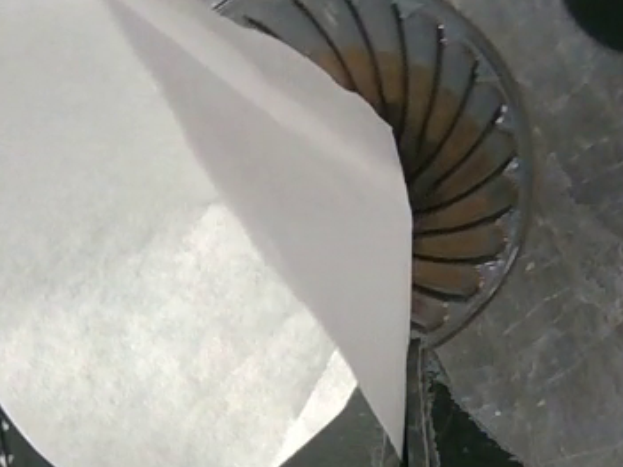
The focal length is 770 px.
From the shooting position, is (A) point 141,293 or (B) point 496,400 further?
(B) point 496,400

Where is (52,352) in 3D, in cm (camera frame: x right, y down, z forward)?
(-4.7, 2.2, 14.8)

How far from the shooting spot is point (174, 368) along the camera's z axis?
0.477ft

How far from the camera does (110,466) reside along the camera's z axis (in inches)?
5.98

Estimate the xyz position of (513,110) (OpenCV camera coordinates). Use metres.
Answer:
(0.055, -0.033, 0.204)

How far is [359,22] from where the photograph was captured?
0.726 feet

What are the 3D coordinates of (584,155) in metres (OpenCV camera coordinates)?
(0.144, -0.041, 0.391)

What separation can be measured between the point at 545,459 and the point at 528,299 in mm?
87

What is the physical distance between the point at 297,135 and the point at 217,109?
1.4 centimetres

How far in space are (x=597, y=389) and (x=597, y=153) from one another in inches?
4.94

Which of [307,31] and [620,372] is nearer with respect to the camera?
[307,31]

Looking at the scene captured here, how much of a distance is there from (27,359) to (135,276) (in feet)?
0.09

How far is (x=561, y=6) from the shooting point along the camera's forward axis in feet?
1.29

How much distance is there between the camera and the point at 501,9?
0.40 meters

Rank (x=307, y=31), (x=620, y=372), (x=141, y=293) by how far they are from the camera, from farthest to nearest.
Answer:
(x=620, y=372), (x=307, y=31), (x=141, y=293)

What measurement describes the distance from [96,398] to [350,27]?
0.13 meters

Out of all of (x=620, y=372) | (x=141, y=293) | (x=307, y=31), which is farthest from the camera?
(x=620, y=372)

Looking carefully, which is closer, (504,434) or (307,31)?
(307,31)

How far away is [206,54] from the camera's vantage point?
0.370 ft

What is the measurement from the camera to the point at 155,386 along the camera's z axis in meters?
0.15

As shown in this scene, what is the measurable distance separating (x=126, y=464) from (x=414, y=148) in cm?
13.9

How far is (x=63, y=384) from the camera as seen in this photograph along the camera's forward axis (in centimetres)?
14.9

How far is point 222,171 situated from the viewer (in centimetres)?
11.5
